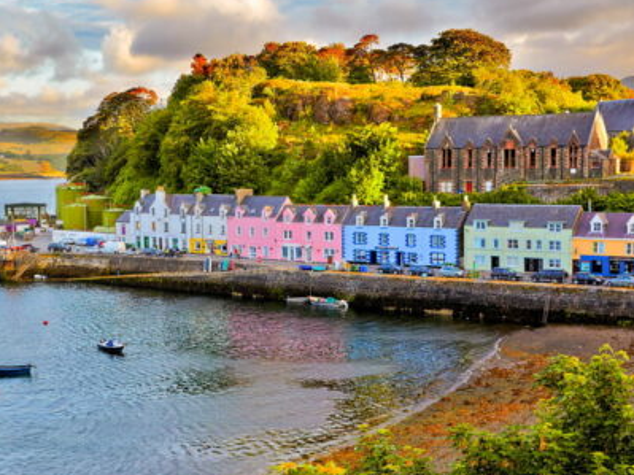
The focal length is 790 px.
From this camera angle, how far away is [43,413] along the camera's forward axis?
3926 centimetres

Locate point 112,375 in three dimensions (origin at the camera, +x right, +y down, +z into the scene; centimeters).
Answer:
(-1220, 824, 4644)

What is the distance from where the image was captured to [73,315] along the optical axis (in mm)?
64668

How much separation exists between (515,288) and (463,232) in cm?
1072

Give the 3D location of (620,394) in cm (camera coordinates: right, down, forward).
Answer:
(607, 316, 1615)

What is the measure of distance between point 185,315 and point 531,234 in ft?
96.2

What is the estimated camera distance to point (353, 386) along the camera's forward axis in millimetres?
43259

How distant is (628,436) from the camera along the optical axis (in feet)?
51.8

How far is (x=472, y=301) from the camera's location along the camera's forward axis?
61923 mm

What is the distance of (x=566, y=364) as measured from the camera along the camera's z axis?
17965mm

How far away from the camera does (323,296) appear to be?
225 feet

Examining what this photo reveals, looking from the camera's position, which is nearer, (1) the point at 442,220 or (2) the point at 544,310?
(2) the point at 544,310

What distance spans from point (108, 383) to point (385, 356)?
675 inches

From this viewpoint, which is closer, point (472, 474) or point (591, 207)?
point (472, 474)

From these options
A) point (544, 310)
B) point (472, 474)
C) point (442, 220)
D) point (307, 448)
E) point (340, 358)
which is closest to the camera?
point (472, 474)

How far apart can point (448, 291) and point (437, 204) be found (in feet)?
41.7

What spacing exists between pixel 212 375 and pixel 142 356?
725 cm

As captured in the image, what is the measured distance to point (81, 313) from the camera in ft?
214

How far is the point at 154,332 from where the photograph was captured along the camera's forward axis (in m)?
58.1

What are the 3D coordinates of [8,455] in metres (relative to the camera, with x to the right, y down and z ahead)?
(-13.36, 9.44, 33.48)

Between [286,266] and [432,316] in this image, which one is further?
[286,266]

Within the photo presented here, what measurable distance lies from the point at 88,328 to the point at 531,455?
49663 millimetres

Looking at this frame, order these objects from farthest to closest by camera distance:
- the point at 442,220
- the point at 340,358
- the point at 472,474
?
the point at 442,220 > the point at 340,358 > the point at 472,474
